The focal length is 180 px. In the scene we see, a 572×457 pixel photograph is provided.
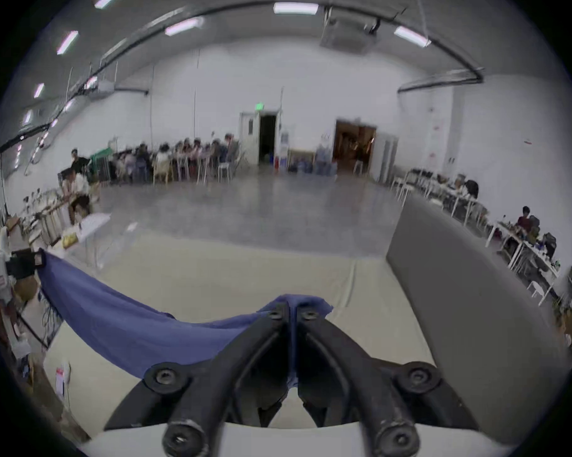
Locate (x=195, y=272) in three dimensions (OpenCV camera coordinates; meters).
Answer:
(-0.542, 0.261, 0.962)

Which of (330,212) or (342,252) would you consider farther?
(330,212)

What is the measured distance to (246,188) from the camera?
163.76 inches

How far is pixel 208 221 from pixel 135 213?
1.76 meters

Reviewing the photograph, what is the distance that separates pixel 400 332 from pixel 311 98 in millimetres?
6876

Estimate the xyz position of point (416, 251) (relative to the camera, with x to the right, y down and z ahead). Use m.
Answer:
(0.710, 0.129, 0.793)

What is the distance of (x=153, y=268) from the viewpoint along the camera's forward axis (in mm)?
934

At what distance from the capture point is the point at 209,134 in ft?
19.45

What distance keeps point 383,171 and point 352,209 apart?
3.30m

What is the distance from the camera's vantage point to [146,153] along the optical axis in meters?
4.13

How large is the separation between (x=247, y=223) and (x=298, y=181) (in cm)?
287.5

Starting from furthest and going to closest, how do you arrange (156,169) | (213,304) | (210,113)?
(210,113) → (156,169) → (213,304)

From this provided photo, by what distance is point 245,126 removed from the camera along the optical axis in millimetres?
5832

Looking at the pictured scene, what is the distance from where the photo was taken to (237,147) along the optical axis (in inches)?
186.22

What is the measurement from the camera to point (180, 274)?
0.93 metres

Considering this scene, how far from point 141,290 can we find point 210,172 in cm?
499.5

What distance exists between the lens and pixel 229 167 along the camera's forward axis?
14.964 feet

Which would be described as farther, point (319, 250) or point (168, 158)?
point (168, 158)

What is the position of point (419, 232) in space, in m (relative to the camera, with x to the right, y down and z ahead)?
(0.720, 0.022, 0.782)

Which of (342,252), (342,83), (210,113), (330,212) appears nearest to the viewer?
(342,252)

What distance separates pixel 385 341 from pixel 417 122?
8.20m

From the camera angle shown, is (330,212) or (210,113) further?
(210,113)

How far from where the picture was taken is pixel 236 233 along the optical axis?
2.37 meters
